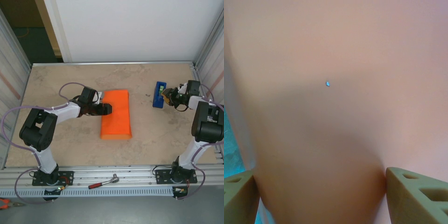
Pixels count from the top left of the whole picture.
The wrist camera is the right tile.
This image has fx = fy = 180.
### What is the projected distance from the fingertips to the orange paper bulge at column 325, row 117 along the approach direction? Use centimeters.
2.2

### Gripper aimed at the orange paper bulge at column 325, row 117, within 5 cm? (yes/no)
Yes.

